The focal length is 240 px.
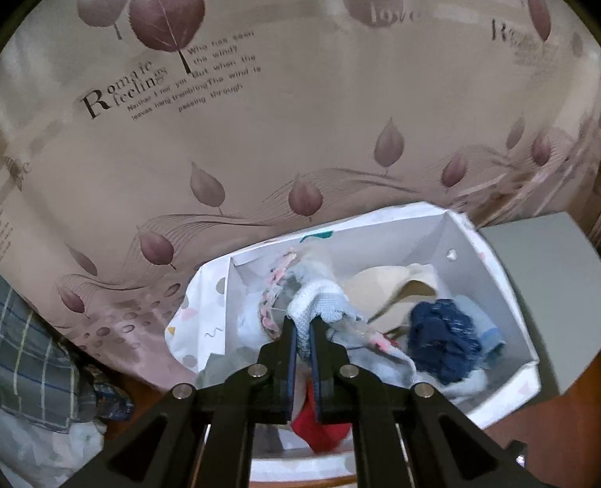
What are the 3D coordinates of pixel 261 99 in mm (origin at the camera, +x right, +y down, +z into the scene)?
(-49, -183, 265)

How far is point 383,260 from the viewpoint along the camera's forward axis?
0.33m

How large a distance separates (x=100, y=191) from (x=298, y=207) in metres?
0.34

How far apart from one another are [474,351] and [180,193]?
0.43m

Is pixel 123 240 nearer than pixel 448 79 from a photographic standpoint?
No

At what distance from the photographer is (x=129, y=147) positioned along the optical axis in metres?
0.26

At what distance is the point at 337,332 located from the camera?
0.12m

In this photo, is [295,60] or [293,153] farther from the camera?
[293,153]

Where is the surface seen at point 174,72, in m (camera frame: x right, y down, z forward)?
(-0.151, -0.209, 0.209)

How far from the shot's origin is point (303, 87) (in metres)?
0.26

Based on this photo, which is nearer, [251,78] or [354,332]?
[354,332]

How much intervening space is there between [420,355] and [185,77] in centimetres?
38.6

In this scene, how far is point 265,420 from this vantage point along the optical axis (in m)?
0.06

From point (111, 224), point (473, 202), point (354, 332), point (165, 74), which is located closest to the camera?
point (354, 332)

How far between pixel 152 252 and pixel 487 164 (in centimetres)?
69.1

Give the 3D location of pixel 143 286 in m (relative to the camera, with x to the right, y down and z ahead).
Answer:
(-0.326, 0.083, 0.421)

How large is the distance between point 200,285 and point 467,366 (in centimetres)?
41.1

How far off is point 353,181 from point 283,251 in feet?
0.62

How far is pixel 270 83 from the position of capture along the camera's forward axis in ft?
0.82

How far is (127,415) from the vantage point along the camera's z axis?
597 millimetres

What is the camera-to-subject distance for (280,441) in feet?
0.71

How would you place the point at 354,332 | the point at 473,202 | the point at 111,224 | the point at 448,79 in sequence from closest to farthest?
the point at 354,332, the point at 448,79, the point at 111,224, the point at 473,202

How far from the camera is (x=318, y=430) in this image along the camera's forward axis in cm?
15.4
